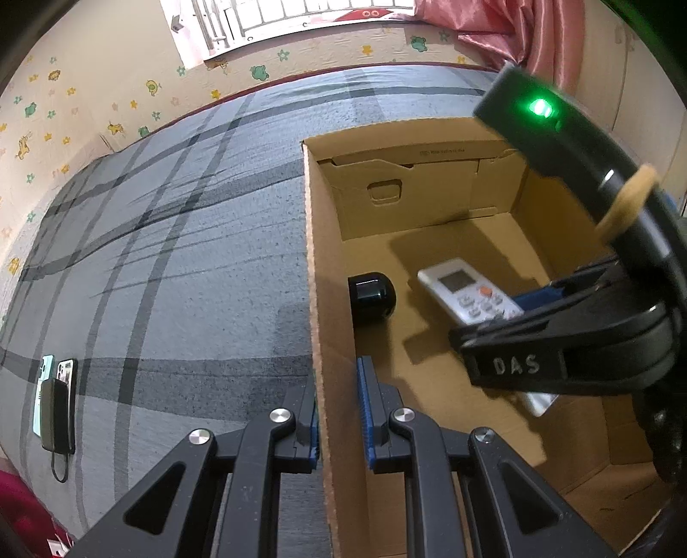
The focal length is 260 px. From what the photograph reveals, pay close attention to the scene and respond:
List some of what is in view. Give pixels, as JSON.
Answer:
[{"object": "window", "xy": [300, 13]}, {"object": "dark power bank", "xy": [55, 414]}, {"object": "cartoon-patterned wall", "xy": [64, 107]}]

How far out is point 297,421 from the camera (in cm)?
7.8

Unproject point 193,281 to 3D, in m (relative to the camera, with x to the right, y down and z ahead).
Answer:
(-0.166, -0.018, 0.269)

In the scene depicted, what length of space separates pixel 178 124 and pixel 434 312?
0.938 m

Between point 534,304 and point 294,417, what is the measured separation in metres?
0.168

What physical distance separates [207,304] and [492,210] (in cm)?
31.6

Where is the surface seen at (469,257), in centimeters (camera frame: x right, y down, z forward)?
(12.1, -3.7, 22.3)

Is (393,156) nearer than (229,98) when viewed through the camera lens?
Yes

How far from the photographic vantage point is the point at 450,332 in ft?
0.554

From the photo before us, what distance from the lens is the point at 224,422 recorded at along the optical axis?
18.3cm

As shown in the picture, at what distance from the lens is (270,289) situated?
0.801ft

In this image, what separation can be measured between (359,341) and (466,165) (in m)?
0.179

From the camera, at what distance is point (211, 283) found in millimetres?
261

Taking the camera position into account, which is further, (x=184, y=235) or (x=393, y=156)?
(x=184, y=235)

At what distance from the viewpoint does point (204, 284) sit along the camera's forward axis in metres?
0.263

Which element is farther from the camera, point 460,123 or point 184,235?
point 184,235

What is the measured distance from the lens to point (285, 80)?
811 millimetres

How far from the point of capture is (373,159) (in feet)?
0.614
